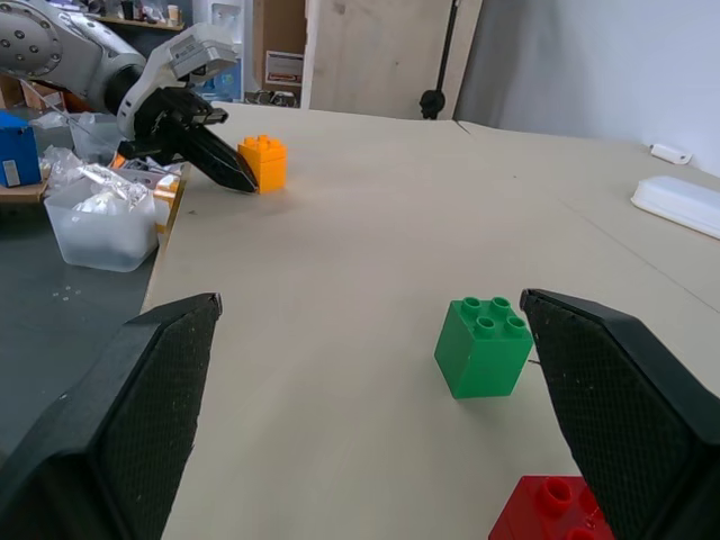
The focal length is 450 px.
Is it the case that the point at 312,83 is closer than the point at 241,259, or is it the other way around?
the point at 241,259

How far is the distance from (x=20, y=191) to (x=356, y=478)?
1.39 meters

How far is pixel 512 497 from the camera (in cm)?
14.6

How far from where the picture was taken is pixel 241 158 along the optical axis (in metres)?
0.39

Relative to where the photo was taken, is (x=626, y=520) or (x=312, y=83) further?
(x=312, y=83)

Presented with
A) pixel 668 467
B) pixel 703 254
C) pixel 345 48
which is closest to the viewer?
pixel 668 467

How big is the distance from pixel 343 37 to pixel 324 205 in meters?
0.82

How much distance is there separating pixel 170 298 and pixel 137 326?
19.5 cm

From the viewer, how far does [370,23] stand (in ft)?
3.47

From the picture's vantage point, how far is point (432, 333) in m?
0.26

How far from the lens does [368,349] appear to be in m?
0.24

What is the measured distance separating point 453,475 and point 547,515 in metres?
0.05

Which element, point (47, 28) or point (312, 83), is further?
point (312, 83)

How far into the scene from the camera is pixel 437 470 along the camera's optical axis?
0.598 feet

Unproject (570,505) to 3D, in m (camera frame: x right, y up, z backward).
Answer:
(0.066, -0.073, -0.134)

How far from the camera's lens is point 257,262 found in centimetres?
30.6

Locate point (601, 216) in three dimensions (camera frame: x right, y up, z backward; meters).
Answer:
(0.265, 0.055, -0.475)

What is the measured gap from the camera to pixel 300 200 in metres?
0.40

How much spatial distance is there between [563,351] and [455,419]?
134 mm

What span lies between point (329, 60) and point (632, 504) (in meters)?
1.16

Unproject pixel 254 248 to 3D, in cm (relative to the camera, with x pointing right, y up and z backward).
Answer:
(-7.3, 1.4, -32.2)

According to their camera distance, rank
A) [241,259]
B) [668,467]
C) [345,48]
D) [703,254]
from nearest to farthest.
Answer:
[668,467] < [241,259] < [703,254] < [345,48]

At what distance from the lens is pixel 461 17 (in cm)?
108.3
